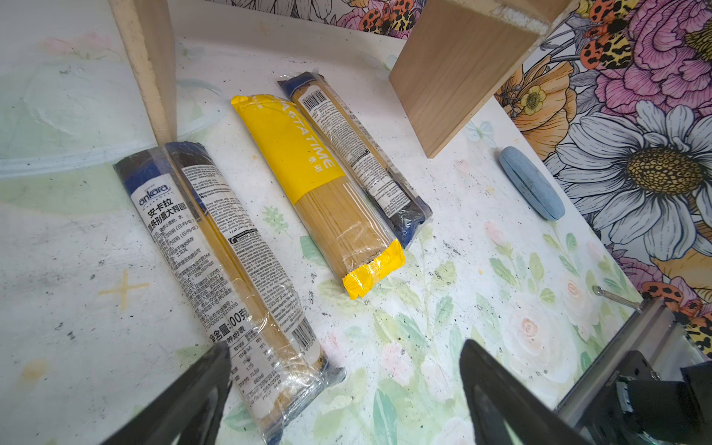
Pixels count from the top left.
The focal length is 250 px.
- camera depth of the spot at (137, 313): 8.1 inches
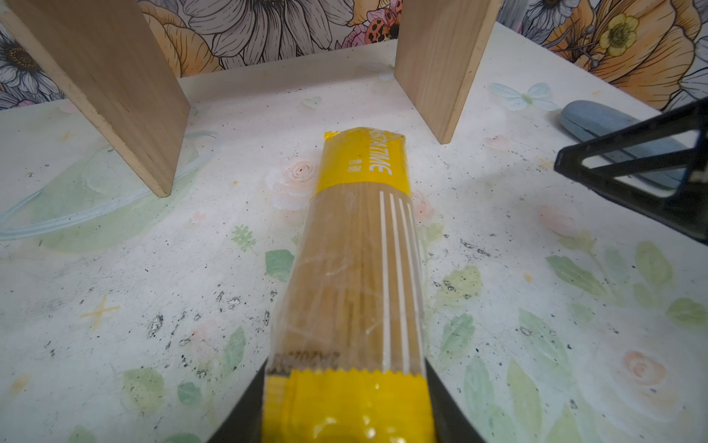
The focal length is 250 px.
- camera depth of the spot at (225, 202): 12.1 inches
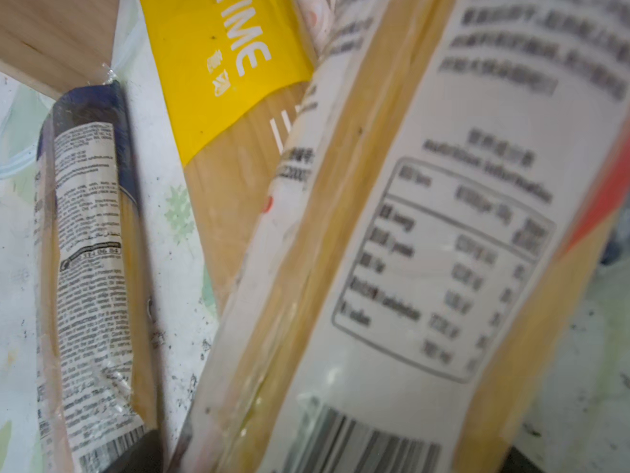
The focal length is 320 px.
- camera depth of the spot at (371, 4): 3.0 inches
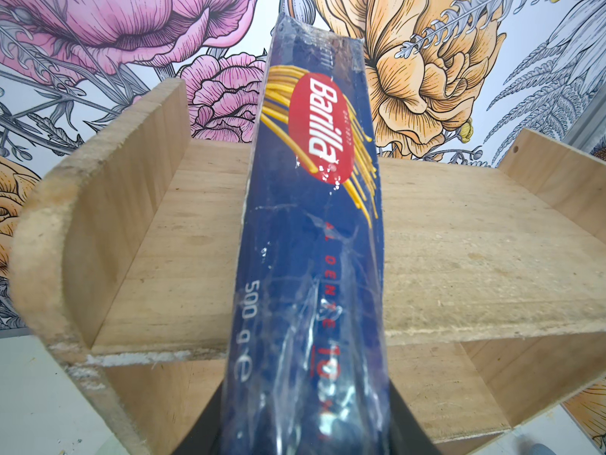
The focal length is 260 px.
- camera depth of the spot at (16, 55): 11.5 inches
